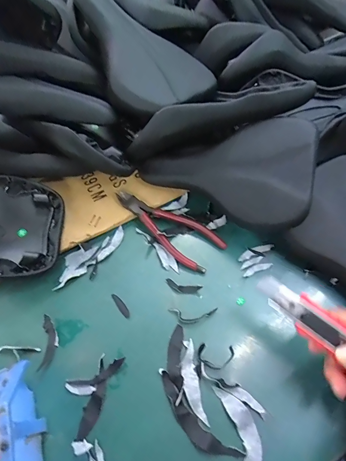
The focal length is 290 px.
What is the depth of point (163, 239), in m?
0.38
